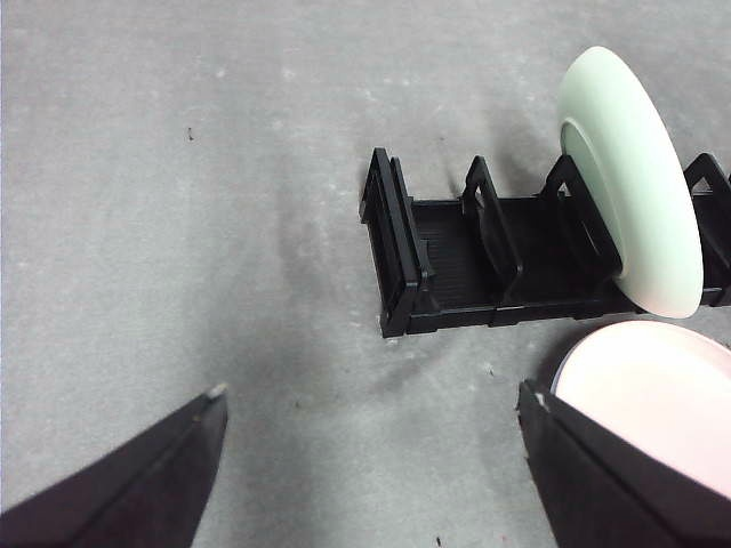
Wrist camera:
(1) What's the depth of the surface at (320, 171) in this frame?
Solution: ~0.466m
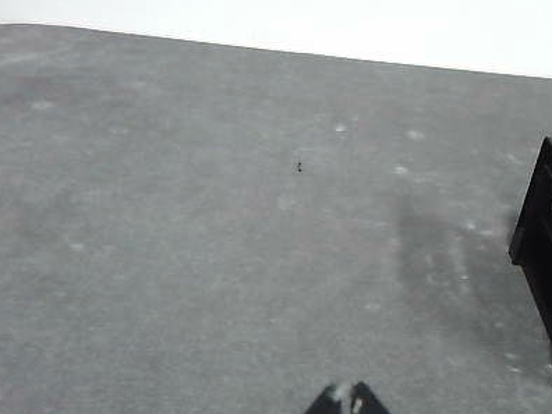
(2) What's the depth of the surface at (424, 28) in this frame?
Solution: ~0.692m
